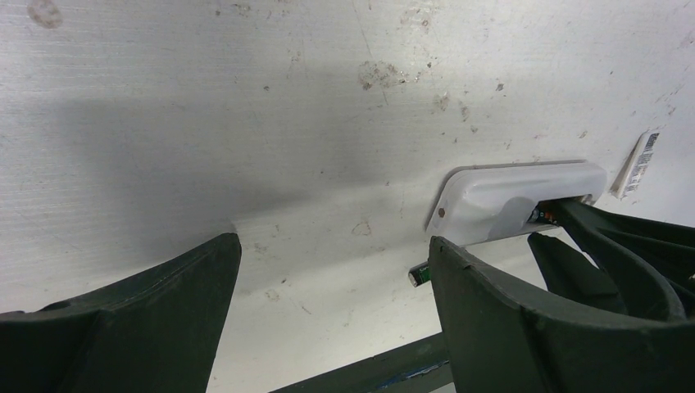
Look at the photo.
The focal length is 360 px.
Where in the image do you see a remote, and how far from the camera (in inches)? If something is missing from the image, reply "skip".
516,196, 8 in
